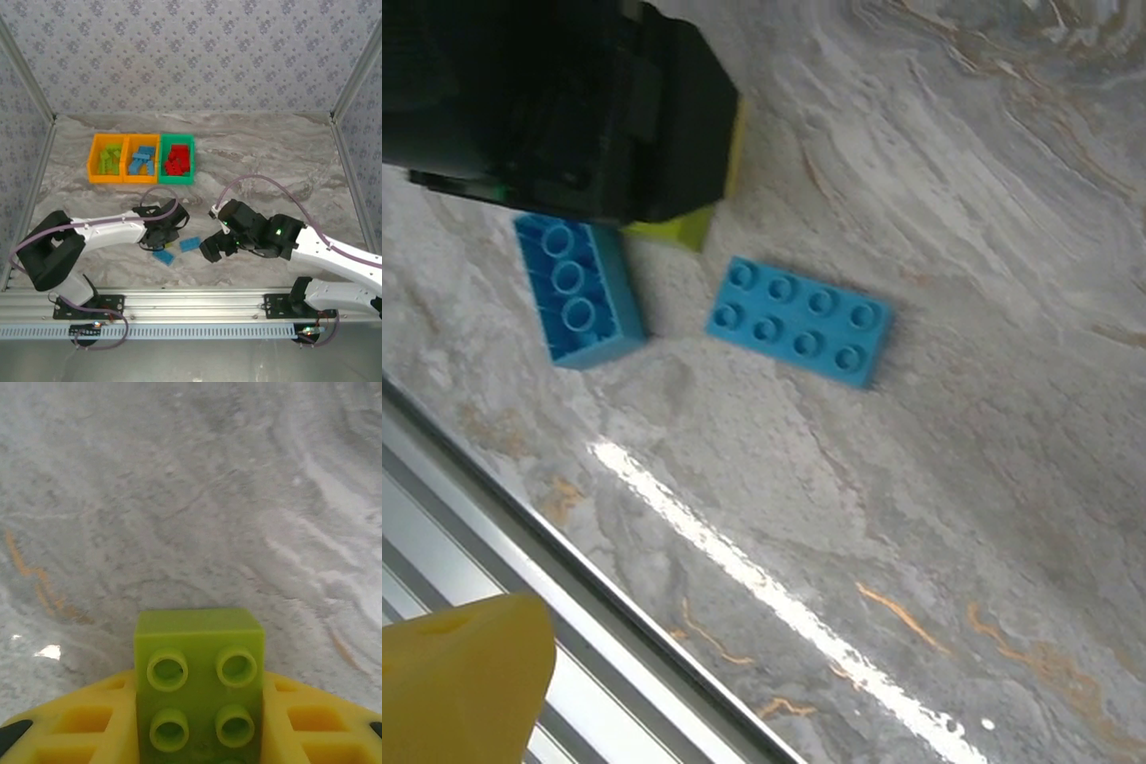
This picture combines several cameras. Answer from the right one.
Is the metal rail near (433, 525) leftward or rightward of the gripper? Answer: left
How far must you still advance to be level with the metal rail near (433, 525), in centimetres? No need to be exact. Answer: 15 cm
